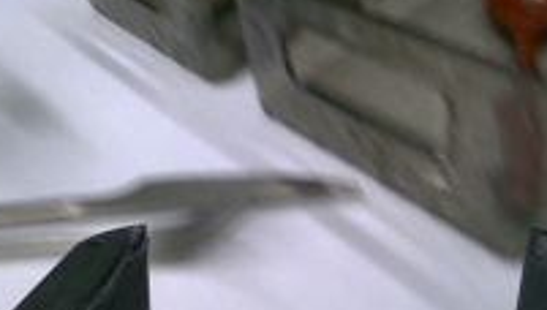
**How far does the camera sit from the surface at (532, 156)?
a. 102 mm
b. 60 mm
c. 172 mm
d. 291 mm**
c

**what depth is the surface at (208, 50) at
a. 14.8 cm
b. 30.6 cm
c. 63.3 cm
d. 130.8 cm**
b

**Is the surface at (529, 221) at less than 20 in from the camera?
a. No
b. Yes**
b

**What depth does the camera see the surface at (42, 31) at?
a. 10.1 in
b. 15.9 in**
b

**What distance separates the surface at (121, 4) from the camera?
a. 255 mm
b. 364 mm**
b

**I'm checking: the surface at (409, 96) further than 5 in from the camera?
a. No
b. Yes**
b

